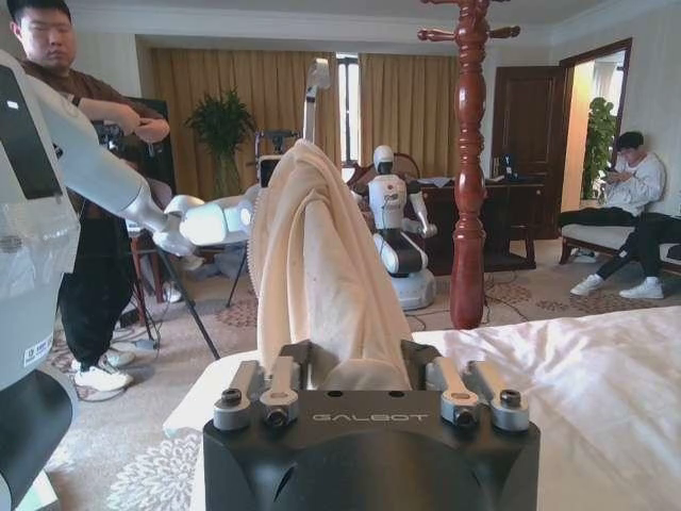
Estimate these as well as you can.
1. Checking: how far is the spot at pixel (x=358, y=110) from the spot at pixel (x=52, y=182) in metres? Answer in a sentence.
They're about 5.08 metres apart.
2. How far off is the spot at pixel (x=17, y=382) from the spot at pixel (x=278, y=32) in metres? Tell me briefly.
About 4.49 metres.
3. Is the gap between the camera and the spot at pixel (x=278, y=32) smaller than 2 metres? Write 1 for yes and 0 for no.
0
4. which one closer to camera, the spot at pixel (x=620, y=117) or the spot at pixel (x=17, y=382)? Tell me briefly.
Going with the spot at pixel (x=17, y=382).
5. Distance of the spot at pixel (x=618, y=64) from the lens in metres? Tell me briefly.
Roughly 4.15 metres.
